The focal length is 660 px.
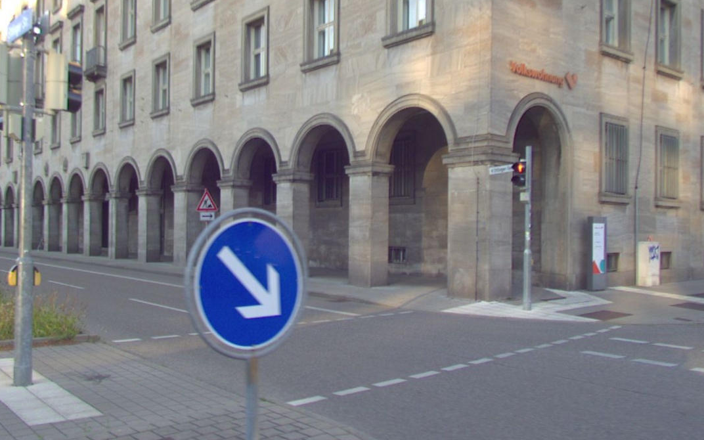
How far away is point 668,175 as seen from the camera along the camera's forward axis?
21.7m

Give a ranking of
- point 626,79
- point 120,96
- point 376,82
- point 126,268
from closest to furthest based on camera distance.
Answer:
point 376,82 < point 626,79 < point 126,268 < point 120,96

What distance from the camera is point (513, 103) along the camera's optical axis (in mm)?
16197

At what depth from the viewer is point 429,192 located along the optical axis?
21.4 metres

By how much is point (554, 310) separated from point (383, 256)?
5.57m

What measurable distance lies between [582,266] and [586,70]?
513 cm

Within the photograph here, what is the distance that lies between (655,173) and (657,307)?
276 inches

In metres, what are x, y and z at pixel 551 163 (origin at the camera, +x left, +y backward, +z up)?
(-5.27, -18.20, 1.45)

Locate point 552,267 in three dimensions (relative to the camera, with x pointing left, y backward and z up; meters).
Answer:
(-5.27, -18.14, -1.23)

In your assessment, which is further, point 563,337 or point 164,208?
point 164,208

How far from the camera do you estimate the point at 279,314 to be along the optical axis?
12681mm

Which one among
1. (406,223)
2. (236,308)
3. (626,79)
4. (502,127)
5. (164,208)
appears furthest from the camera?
(164,208)

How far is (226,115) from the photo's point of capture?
24148mm

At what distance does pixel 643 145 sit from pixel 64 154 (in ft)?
101

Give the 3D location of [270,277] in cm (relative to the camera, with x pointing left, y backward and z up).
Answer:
(271, -2124, -183)

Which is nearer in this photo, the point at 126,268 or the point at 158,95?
the point at 126,268

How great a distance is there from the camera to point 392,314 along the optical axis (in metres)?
13.5

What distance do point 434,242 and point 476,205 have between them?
18.0 feet

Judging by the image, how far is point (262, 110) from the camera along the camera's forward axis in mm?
22374

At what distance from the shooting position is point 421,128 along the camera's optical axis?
2176 cm

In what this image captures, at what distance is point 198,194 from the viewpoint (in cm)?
2672

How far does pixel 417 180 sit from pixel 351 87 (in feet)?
13.9

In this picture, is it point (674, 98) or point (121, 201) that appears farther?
point (121, 201)
